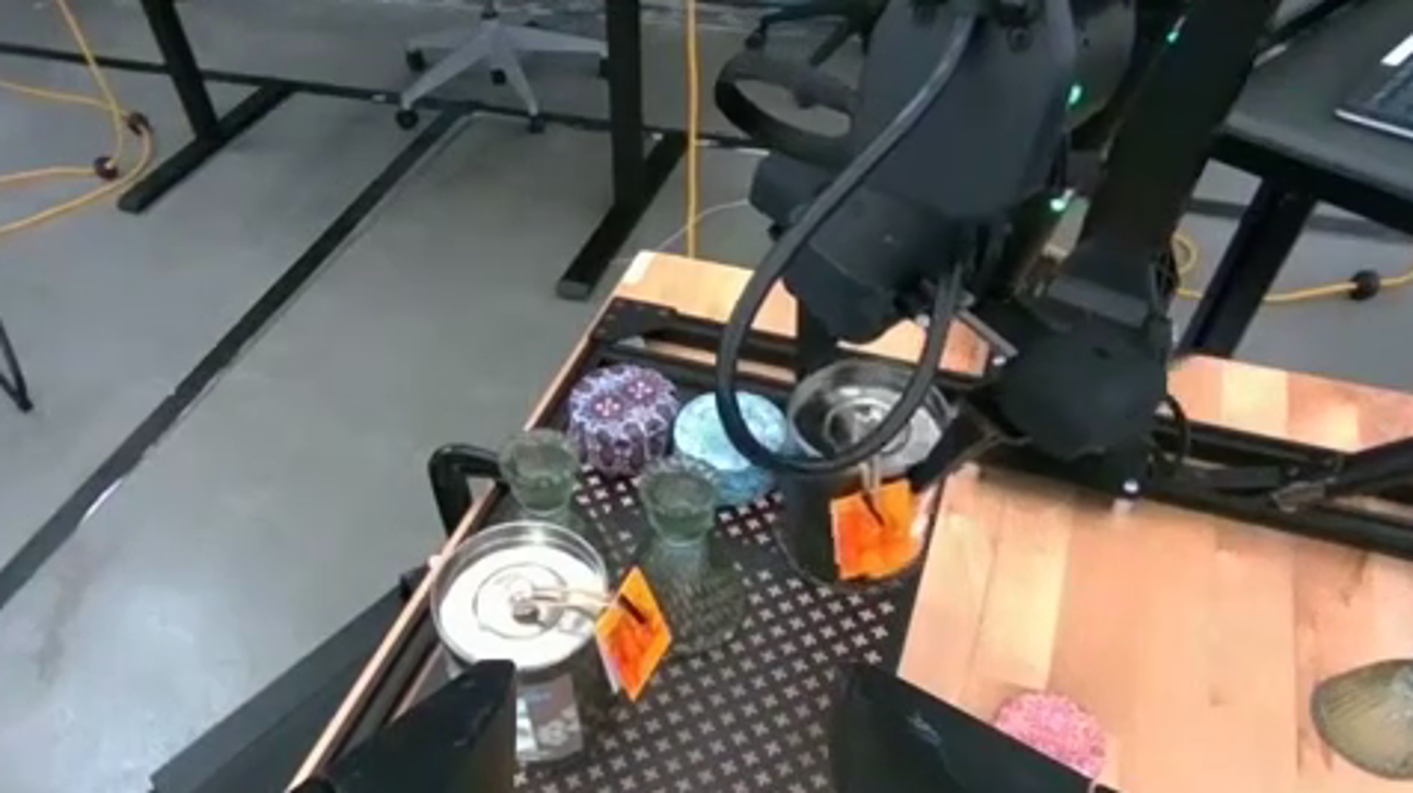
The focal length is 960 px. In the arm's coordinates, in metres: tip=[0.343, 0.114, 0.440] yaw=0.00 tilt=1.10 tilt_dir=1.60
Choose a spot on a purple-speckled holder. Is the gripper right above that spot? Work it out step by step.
Purple-speckled holder: pixel (621, 405)
Going straight down, the gripper lands: below the picture
Error right in the picture ≈ -0.004 m
Error up in the picture ≈ 0.364 m
Picture right, in the arm's axes = (cos(yaw), sin(yaw)) = (cos(0.00), sin(0.00)) = (1.000, 0.000)
Picture up, in the arm's axes = (-sin(yaw), cos(yaw)) = (0.000, 1.000)
Move = error right × picture right + error up × picture up = -0.004 × (1.000, 0.000) + 0.364 × (0.000, 1.000) = (-0.004, 0.364) m
Goal = tip + move = (0.343, 0.114) + (-0.004, 0.364) = (0.339, 0.478) m
Length of the move = √((-0.004)² + 0.364²) = 0.364 m
Lined up (within 0.02 m)? 0.364 ≥ 0.02, so no
